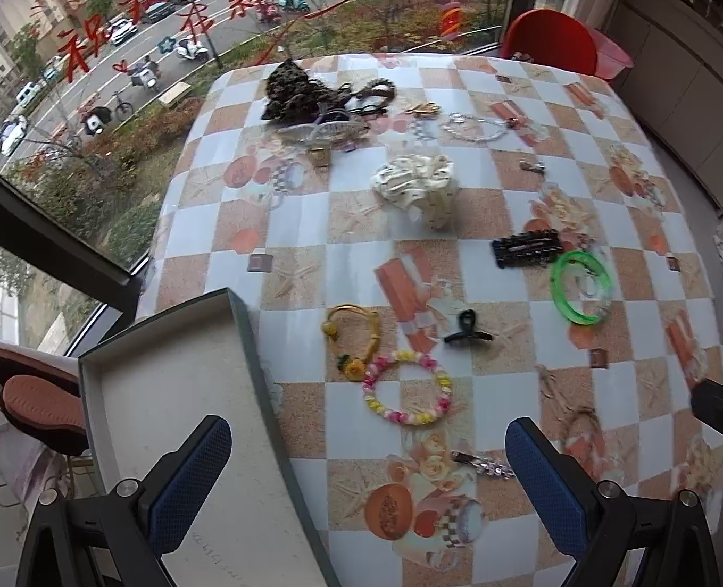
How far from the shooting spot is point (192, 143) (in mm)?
396

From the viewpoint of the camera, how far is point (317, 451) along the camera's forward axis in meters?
0.253

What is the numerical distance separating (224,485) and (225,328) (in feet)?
0.480

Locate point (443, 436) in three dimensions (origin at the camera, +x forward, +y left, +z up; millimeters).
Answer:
(251, -70, -119)

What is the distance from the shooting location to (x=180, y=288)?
0.313m

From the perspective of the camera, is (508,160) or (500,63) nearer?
(508,160)

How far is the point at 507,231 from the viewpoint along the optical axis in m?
0.314

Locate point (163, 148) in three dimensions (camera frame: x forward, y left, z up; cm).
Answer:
(132.8, 99.8, 76.2)

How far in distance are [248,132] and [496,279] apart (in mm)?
361

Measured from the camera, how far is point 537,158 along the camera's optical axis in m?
0.350

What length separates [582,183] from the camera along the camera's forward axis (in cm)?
33.4

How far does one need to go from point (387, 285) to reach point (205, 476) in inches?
9.46

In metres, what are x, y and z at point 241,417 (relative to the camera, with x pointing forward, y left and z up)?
(0.261, 0.106, -0.107)

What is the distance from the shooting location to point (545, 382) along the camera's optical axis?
0.848ft

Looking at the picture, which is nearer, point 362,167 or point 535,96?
point 362,167

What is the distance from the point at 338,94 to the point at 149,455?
481mm

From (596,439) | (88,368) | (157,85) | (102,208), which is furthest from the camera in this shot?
(157,85)

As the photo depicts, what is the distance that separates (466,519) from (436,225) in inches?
10.77

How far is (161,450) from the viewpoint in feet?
0.818

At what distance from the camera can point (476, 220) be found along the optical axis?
1.053ft

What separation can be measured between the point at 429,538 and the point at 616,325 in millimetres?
282

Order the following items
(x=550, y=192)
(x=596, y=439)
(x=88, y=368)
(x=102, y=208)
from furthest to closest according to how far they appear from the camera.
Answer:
(x=102, y=208)
(x=550, y=192)
(x=88, y=368)
(x=596, y=439)
